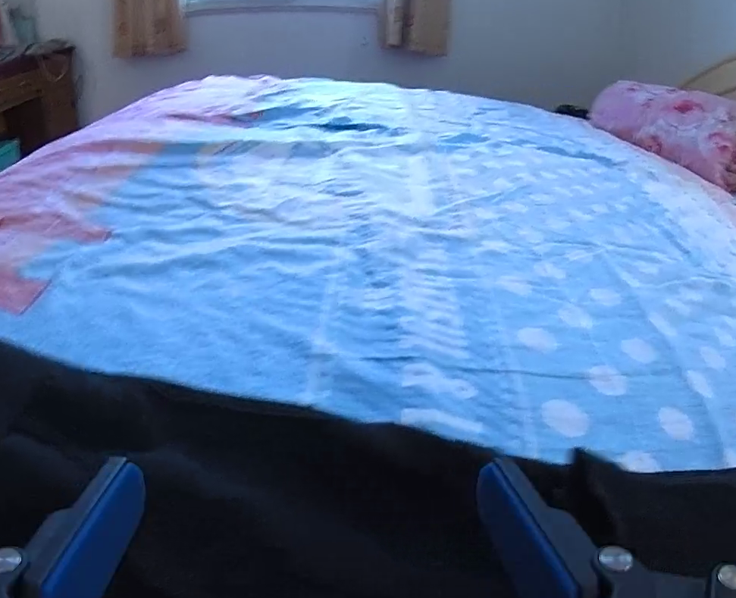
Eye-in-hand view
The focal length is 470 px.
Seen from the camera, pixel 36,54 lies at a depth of 155cm.
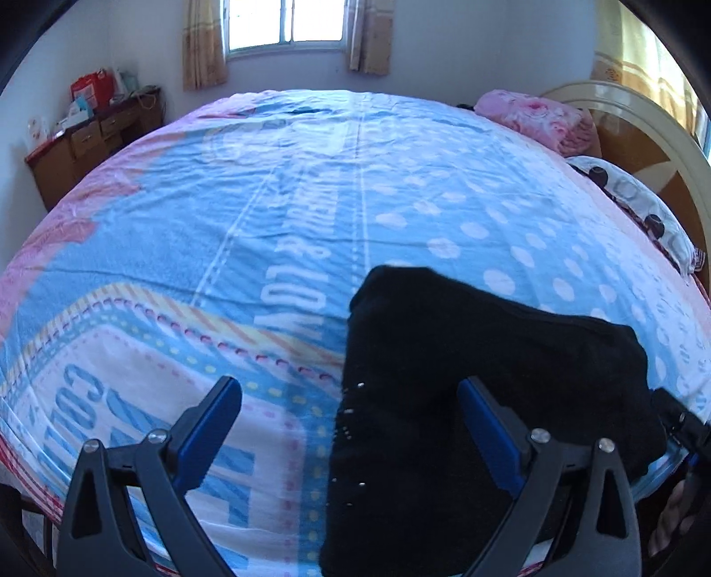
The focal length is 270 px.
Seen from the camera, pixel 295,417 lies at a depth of 14cm.
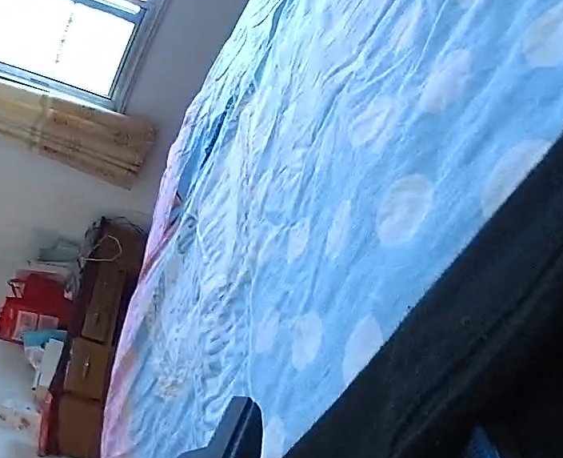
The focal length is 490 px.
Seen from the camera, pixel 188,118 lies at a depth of 133cm.
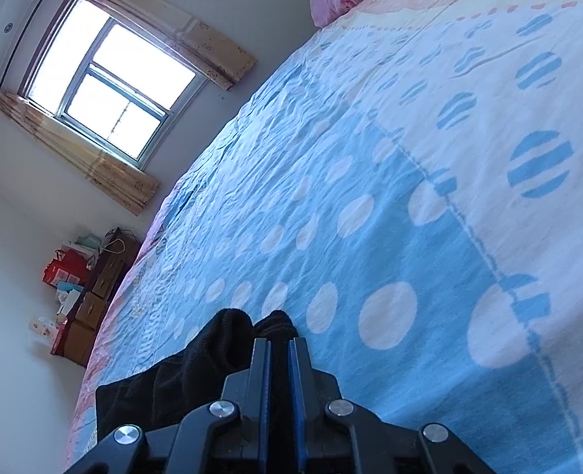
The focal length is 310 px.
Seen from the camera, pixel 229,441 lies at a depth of 7cm.
